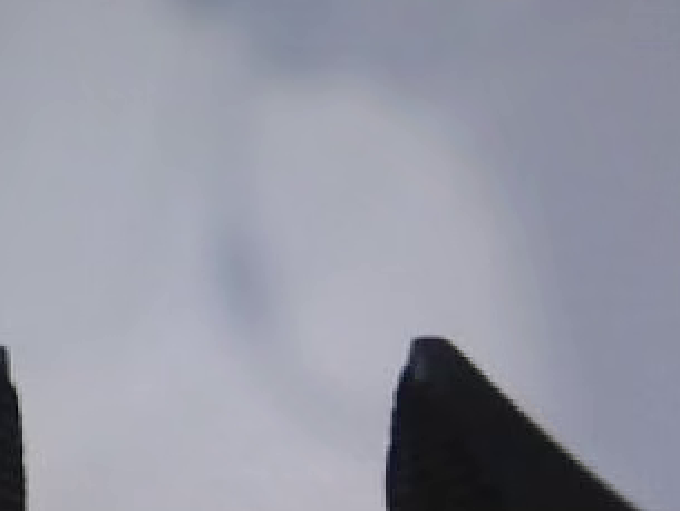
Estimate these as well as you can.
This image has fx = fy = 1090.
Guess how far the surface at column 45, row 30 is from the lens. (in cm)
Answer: 36.4 cm
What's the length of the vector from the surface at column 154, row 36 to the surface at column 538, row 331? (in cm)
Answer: 15.8 cm
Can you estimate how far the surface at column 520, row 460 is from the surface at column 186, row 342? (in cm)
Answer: 27.9 cm
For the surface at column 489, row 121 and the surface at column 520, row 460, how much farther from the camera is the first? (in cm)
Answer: 26.2 cm
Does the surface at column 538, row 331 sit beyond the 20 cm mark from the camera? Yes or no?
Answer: yes
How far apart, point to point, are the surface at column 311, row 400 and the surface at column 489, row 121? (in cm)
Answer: 10.8 cm
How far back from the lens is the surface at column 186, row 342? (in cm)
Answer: 36.7 cm
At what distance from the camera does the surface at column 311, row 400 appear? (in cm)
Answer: 36.6 cm
